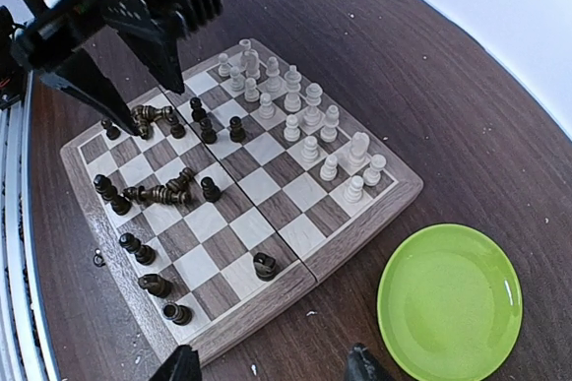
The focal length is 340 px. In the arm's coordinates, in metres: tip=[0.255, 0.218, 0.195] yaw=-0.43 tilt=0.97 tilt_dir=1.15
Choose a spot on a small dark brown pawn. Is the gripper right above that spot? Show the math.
Small dark brown pawn: at (179, 314)
Spot straight below the gripper: (274, 365)
Error right in the image ≈ -0.069 m
Error up in the image ≈ 0.036 m
Image right, in the arm's axes = (cos(yaw), sin(yaw)) = (cos(-0.43), sin(-0.43)) = (0.909, -0.417)
Image up, in the arm's axes = (-sin(yaw), cos(yaw)) = (0.417, 0.909)
Move = error right × image right + error up × image up = -0.069 × (0.909, -0.417) + 0.036 × (0.417, 0.909) = (-0.048, 0.061) m
Goal = tip + move = (0.255, 0.218) + (-0.048, 0.061) = (0.207, 0.279) m
Distance to move = √((-0.048)² + 0.061²) = 0.078 m
Lined up (within 0.02 m)? 0.078 ≥ 0.02, so no
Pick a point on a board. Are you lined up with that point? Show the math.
Board: at (276, 209)
Spot straight below the gripper: (274, 365)
Error right in the image ≈ 0.003 m
Error up in the image ≈ 0.132 m
Image right, in the arm's axes = (cos(yaw), sin(yaw)) = (cos(-0.43), sin(-0.43)) = (0.909, -0.417)
Image up, in the arm's axes = (-sin(yaw), cos(yaw)) = (0.417, 0.909)
Move = error right × image right + error up × image up = 0.003 × (0.909, -0.417) + 0.132 × (0.417, 0.909) = (0.058, 0.119) m
Goal = tip + move = (0.255, 0.218) + (0.058, 0.119) = (0.313, 0.337) m
Distance to move = √(0.058² + 0.119²) = 0.132 m
Lined up (within 0.02 m)? 0.132 ≥ 0.02, so no
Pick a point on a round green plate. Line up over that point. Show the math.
Round green plate: at (449, 291)
Spot straight below the gripper: (274, 365)
Error right in the image ≈ 0.161 m
Error up in the image ≈ 0.051 m
Image right, in the arm's axes = (cos(yaw), sin(yaw)) = (cos(-0.43), sin(-0.43)) = (0.909, -0.417)
Image up, in the arm's axes = (-sin(yaw), cos(yaw)) = (0.417, 0.909)
Move = error right × image right + error up × image up = 0.161 × (0.909, -0.417) + 0.051 × (0.417, 0.909) = (0.168, -0.021) m
Goal = tip + move = (0.255, 0.218) + (0.168, -0.021) = (0.423, 0.197) m
Distance to move = √(0.168² + (-0.021)²) = 0.169 m
Lined up before moving (within 0.02 m)? 0.169 ≥ 0.02, so no
